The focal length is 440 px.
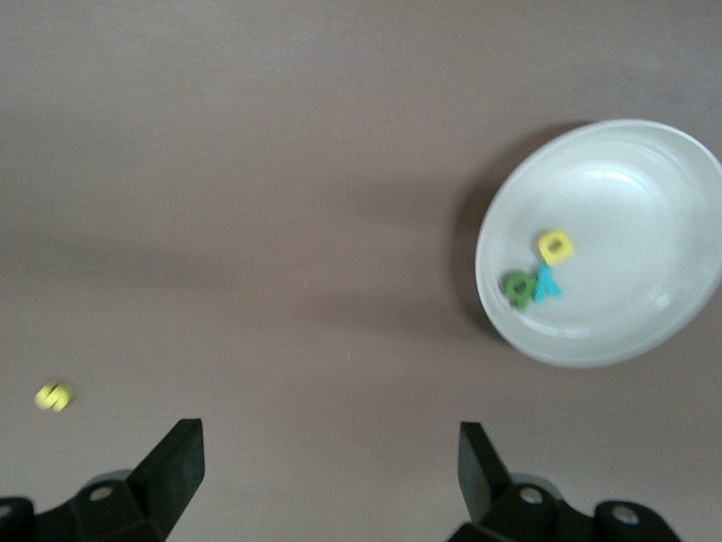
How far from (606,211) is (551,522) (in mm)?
306

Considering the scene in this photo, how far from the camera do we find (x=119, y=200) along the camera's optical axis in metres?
0.338

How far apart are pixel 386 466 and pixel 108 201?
35.2cm

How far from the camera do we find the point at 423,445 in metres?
0.433

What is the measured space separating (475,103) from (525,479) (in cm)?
37.3

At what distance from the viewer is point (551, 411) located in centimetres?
42.0

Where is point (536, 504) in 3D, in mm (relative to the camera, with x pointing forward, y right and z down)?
(100, 40, 54)

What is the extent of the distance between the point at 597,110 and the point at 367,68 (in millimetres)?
172

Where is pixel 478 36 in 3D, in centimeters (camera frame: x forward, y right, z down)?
(30.0, 8.0, -16.4)

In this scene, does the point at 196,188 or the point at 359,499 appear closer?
the point at 196,188

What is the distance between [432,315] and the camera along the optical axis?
0.380 metres

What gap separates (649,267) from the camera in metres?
0.359

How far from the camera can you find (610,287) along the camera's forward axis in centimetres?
36.6

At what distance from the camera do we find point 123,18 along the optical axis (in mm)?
293

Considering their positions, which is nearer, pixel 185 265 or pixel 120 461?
pixel 185 265

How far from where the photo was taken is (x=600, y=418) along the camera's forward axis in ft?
1.389

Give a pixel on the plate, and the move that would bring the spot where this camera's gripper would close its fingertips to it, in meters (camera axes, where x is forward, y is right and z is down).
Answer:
(609, 243), offset (0.188, 0.210, -0.084)

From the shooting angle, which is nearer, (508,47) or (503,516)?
(503,516)
